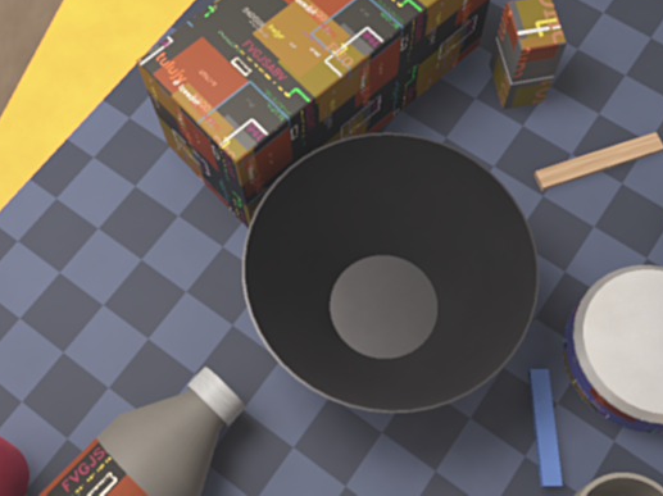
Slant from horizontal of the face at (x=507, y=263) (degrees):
61°
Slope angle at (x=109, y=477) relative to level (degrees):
6°
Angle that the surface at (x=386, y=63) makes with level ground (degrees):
90°
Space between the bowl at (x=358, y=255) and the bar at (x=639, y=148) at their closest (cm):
7 centimeters
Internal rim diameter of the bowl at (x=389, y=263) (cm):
14 centimeters
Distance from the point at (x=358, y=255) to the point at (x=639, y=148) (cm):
19 centimeters
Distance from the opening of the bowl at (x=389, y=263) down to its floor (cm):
7 centimeters
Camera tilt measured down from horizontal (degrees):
69°
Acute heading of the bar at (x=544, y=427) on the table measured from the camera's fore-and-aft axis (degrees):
1°
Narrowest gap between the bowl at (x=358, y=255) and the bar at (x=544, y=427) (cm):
5 centimeters
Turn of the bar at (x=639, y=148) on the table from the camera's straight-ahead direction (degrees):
73°
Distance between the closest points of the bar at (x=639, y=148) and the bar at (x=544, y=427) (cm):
11 centimeters
